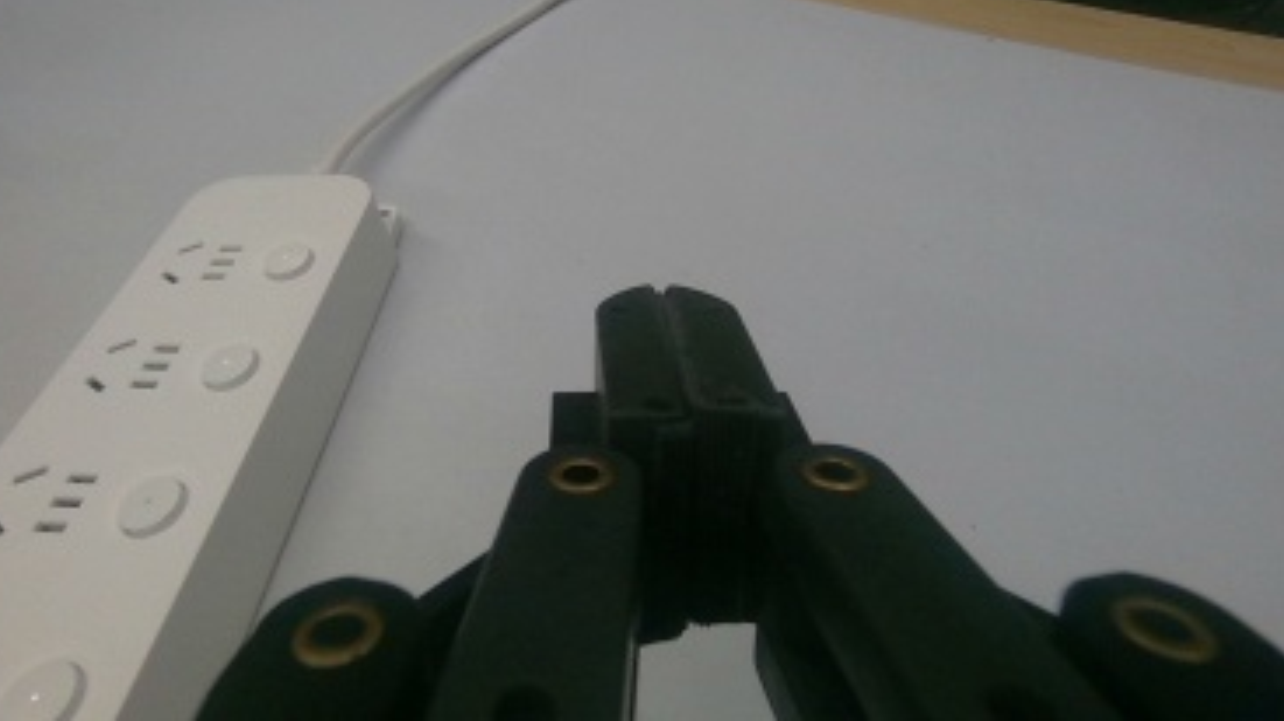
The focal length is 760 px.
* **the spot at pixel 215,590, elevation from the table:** 19 millimetres.
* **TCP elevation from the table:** 97 millimetres.
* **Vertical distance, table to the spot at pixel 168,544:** 31 millimetres.
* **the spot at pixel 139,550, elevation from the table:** 31 millimetres.
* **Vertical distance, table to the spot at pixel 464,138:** 0 millimetres.
